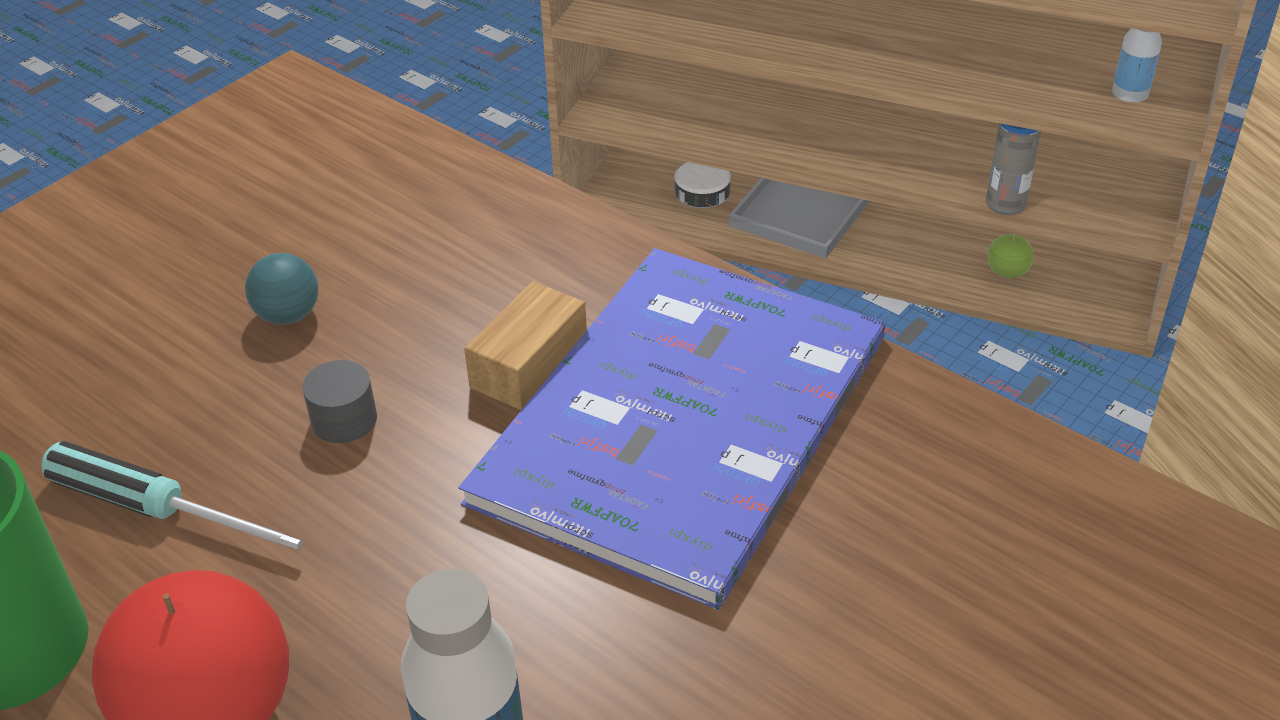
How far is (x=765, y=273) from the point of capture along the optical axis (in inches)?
85.01

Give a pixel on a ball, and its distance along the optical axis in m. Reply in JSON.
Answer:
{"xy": [281, 288], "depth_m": 0.812}

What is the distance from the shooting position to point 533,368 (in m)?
0.779

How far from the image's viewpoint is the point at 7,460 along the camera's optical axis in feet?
2.075

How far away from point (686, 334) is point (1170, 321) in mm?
1446

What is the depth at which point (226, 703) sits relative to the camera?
1.962 feet

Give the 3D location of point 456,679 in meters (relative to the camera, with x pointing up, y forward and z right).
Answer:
(-0.118, 0.551, -0.068)

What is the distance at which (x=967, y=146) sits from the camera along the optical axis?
6.830ft

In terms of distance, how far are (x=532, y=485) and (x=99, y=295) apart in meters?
0.306

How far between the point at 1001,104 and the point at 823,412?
1217mm

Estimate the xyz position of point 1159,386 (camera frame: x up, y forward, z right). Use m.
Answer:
(-0.035, 1.975, 0.686)

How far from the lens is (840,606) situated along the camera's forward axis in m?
0.690

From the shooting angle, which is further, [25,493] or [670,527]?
[670,527]

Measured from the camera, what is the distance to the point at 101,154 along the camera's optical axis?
240.8cm

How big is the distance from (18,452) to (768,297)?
0.404 meters

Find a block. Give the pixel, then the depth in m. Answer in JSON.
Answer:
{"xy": [524, 344], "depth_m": 0.779}

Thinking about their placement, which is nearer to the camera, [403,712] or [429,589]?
[429,589]

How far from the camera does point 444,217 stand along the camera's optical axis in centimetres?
90.8

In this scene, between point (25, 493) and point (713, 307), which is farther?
point (713, 307)
